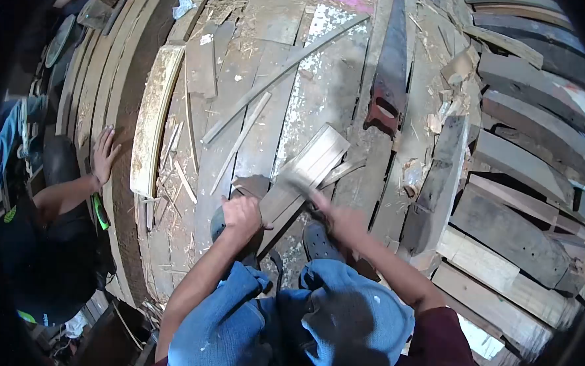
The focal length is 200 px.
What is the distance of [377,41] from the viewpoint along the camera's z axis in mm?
455

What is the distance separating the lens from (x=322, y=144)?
1.608 ft

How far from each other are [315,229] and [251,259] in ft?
0.64

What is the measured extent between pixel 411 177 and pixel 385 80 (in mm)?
292

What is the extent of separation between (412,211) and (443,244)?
234 mm

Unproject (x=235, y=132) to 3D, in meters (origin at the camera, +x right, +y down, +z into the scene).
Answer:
(-0.155, -0.136, 0.522)

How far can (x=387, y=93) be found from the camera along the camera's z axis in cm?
47.9

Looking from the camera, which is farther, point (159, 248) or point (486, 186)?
point (159, 248)

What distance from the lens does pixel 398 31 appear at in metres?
0.44

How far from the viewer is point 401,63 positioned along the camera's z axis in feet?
1.53

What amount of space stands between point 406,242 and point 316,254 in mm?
292

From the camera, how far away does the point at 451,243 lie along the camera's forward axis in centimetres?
53.6

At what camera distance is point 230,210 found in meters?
0.42

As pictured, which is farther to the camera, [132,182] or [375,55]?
[132,182]

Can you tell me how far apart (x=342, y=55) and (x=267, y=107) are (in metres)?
0.26

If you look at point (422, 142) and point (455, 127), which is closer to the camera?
point (455, 127)

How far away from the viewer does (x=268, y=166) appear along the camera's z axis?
1.787ft

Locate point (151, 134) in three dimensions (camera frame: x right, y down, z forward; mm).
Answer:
(-421, -143, 483)

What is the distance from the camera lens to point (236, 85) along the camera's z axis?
0.49 meters

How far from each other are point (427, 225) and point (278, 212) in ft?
1.40

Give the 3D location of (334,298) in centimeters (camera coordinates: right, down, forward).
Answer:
(4.9, 13.7, 20.9)
